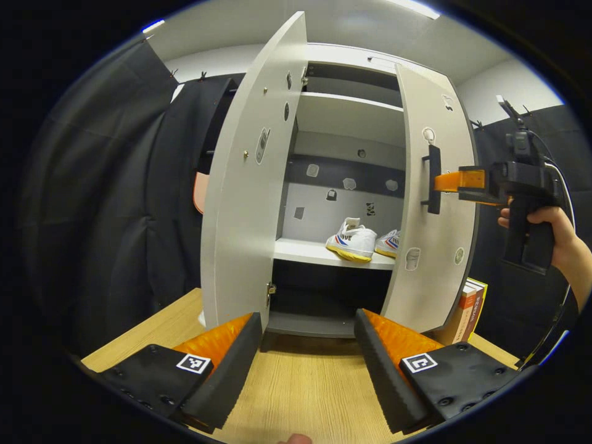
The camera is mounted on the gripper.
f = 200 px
Tell me how far into the scene the spot at (345, 160) sits, measured from the camera.
Options: 62.2 centimeters | 132.3 centimeters
62.2 centimeters
Tell me how far into the scene the spot at (315, 95) sits, measured from the camera.
Options: 68.2 centimeters | 39.4 centimeters | 204.8 centimeters | 118.2 centimeters
39.4 centimeters
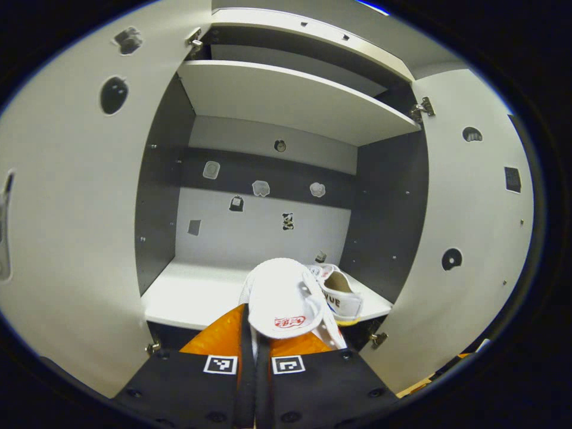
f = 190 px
Tell me how far into the scene the spot at (276, 122) sits, measured from the camera.
Options: 90.2 centimeters | 42.3 centimeters
42.3 centimeters
Tell me how far into the scene the spot at (152, 204) sits, measured from the camera.
Options: 42.3 centimeters | 14.2 centimeters | 24.5 centimeters | 8.2 centimeters
24.5 centimeters
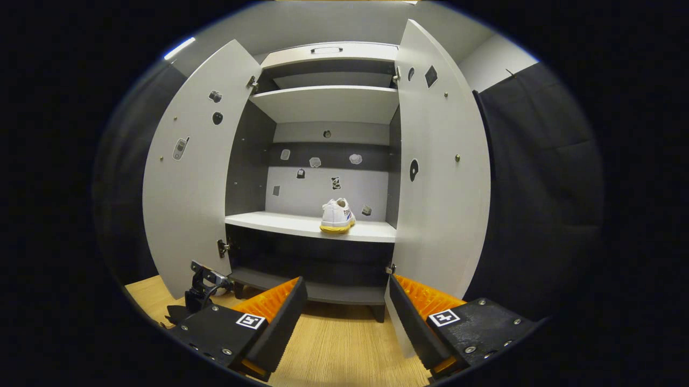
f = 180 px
Tell me how far into the scene the spot at (347, 115) sits, measured from the camera.
Options: 59.8 centimeters | 29.2 centimeters | 122.3 centimeters | 14.3 centimeters
59.8 centimeters
Tell me how far into the scene the spot at (217, 144) sits, measured from the camera.
Options: 19.8 centimeters | 11.2 centimeters | 35.2 centimeters
35.2 centimeters
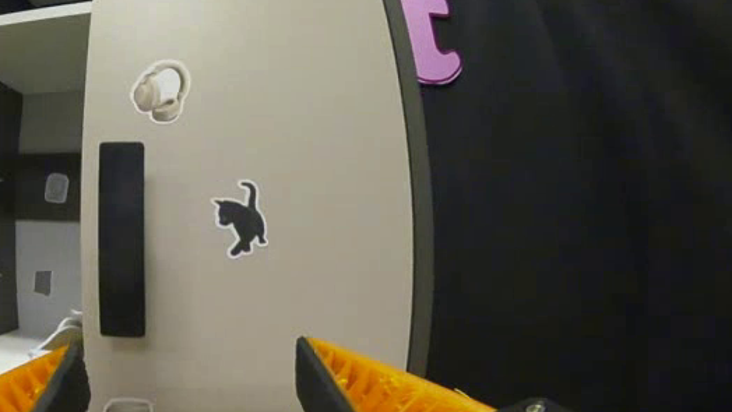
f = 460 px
Tell me how far into the scene the spot at (141, 42) sits, measured from the camera.
Options: 22.2 centimeters | 12.9 centimeters
22.2 centimeters
Tell me how far into the scene the spot at (180, 39) sits, measured from the camera.
Options: 22.9 centimeters | 39.4 centimeters
22.9 centimeters
